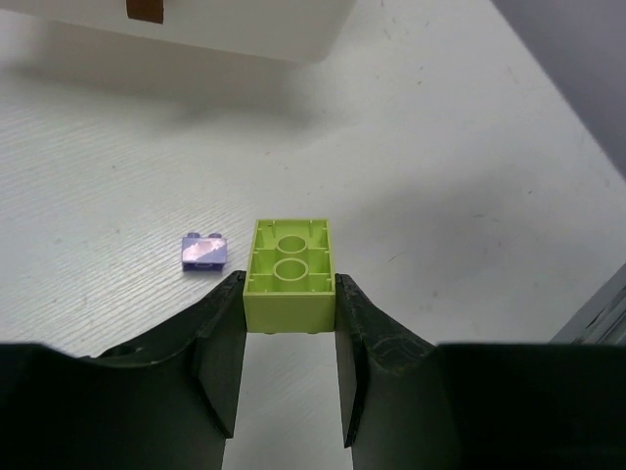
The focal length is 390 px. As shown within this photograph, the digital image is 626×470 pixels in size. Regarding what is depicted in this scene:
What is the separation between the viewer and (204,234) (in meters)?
0.313

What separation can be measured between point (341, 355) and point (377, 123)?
0.326 m

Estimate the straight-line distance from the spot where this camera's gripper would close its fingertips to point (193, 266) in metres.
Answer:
0.164

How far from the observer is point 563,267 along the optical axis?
1.345 ft

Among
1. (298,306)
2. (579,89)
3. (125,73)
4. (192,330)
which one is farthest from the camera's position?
(579,89)

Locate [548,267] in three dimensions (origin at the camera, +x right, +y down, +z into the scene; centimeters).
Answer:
(25.7, 3.1, 40.4)

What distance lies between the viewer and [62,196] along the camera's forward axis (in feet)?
0.954

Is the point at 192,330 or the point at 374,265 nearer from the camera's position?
the point at 192,330

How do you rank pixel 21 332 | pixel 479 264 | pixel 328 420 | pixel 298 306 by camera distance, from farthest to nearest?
pixel 479 264, pixel 328 420, pixel 21 332, pixel 298 306

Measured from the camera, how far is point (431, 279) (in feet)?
1.183

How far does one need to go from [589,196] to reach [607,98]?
5.76 inches

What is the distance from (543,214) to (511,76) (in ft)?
0.597

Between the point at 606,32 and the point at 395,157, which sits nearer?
the point at 395,157

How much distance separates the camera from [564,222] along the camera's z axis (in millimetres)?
429

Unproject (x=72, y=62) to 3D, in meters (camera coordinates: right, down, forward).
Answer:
(-0.197, -0.150, 0.322)

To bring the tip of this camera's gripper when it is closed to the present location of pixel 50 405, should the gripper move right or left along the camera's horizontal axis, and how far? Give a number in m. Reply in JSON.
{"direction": "left", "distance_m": 0.021}

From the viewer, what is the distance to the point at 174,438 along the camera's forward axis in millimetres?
69

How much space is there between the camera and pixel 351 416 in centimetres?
9.0

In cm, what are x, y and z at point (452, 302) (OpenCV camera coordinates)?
(13.8, 6.0, 36.0)

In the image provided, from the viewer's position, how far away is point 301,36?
0.270 metres

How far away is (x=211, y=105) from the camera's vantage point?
1.139 feet

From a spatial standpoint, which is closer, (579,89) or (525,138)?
(525,138)

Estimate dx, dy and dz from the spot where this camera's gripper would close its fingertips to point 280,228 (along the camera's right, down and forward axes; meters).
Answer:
(-0.005, -0.021, 0.013)

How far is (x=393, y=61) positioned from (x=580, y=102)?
278 mm

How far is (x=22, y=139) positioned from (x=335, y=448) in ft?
1.117

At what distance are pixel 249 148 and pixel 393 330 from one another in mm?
286

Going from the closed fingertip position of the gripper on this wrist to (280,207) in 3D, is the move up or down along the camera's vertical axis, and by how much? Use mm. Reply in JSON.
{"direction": "up", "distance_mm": 45}
